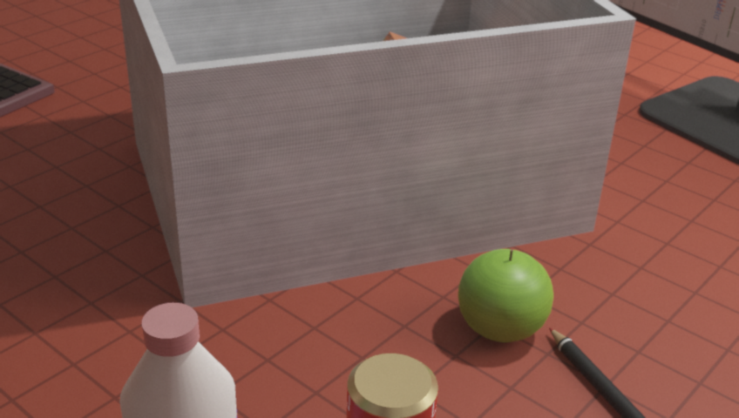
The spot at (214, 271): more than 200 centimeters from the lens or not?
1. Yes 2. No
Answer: 2
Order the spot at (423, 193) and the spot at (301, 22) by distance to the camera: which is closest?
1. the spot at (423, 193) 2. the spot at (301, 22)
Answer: 1
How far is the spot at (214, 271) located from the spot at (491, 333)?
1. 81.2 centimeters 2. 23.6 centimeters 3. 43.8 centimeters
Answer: 2
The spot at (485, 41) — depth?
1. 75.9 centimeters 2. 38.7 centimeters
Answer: 1
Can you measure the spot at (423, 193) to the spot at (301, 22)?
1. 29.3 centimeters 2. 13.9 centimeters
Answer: 1
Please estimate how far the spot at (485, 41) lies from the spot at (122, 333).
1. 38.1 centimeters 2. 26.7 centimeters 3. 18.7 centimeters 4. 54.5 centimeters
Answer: 1
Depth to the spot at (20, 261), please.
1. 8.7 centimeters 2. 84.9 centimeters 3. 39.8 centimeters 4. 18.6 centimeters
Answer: 2
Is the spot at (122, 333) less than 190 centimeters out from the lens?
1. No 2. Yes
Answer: 2
